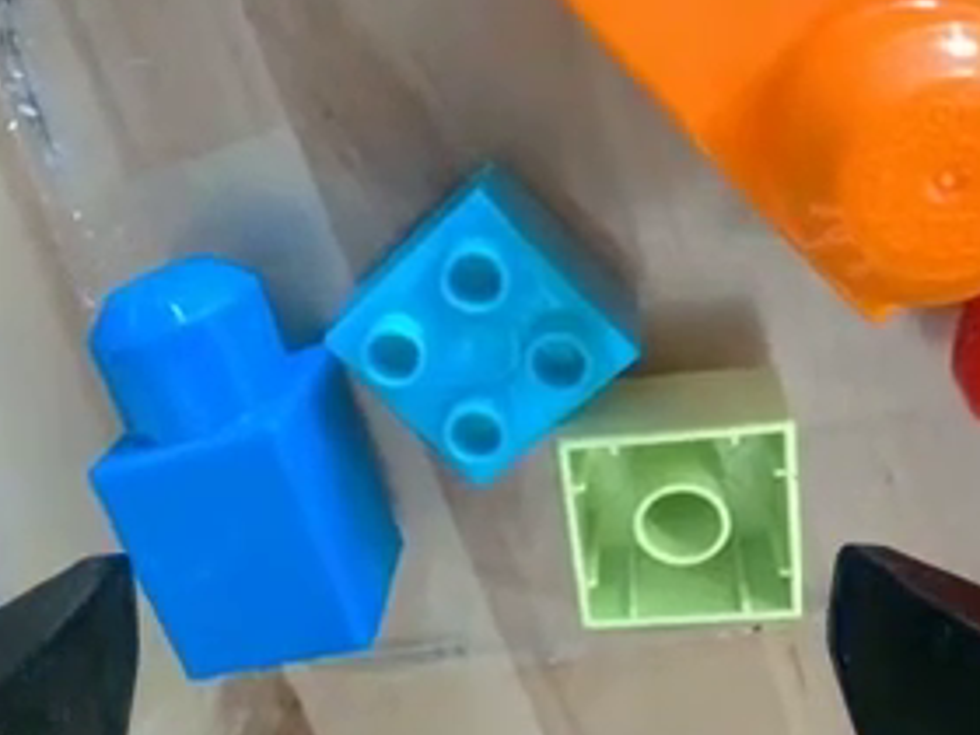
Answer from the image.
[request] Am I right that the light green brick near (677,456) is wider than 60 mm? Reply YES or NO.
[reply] NO
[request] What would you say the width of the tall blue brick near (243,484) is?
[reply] 40 mm
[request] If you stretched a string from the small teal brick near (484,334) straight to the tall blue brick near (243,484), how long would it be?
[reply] 40 mm
